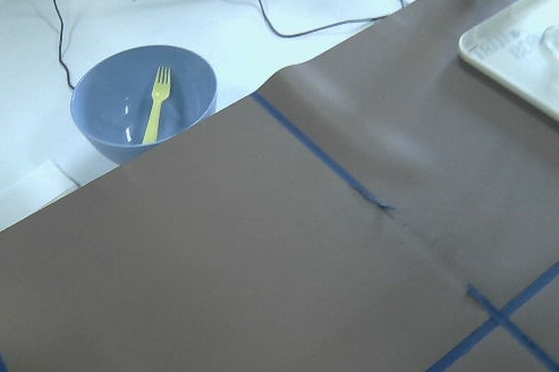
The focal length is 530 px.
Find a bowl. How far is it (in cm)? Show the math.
Location: (112, 95)
Endpoints: (80, 130), (205, 60)
Apparent size = sqrt((205 - 80)**2 + (130 - 60)**2) = 143 px
Physical size ~ 19.4 cm
Depth = focal length * physical size / apparent size = 530 * 19.4 / 143 = 71.9 cm
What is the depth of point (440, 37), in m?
0.71
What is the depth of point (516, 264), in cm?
51.7
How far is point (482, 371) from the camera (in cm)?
46.2
